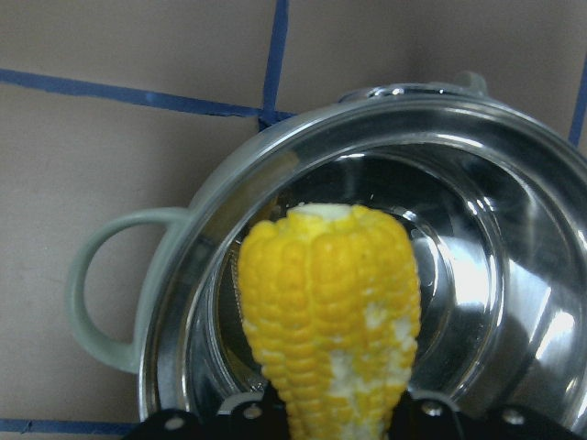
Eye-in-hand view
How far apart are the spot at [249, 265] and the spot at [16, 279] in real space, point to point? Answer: 23.7 cm
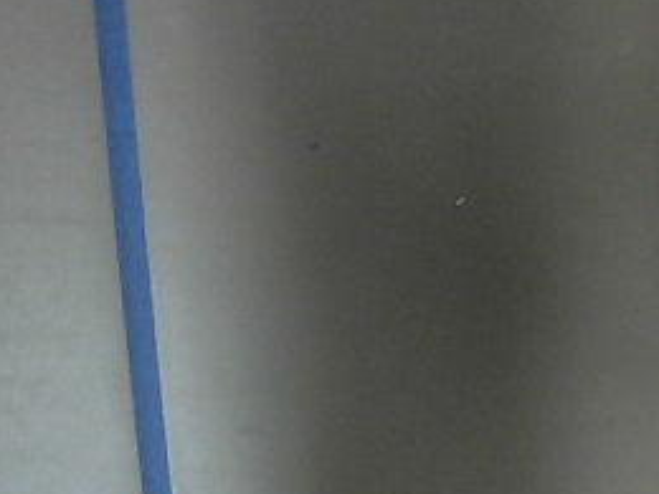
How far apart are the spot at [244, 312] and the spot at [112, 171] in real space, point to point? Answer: 6.8 cm
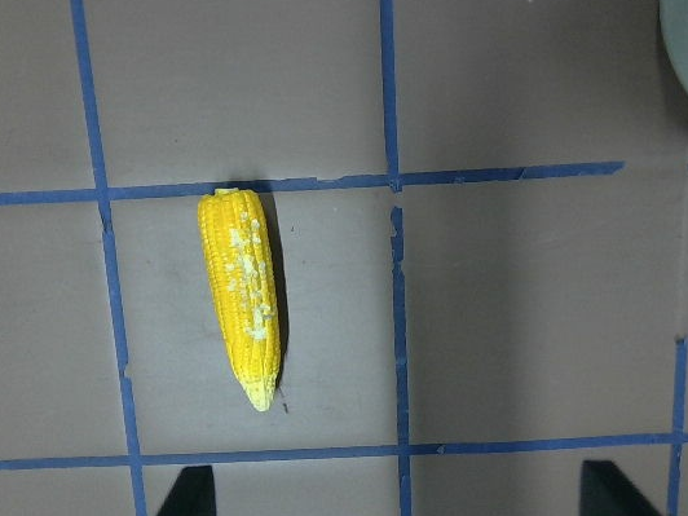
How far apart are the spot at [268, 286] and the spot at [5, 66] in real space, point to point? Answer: 27.4 cm
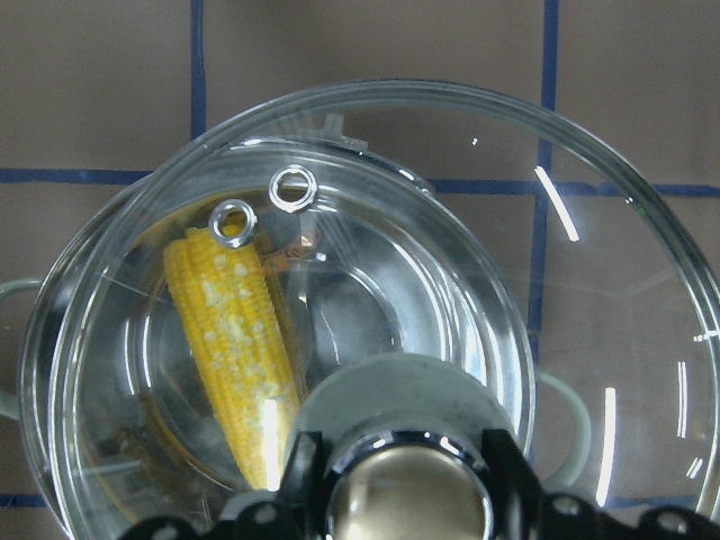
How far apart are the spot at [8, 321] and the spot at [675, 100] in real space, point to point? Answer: 50.3 cm
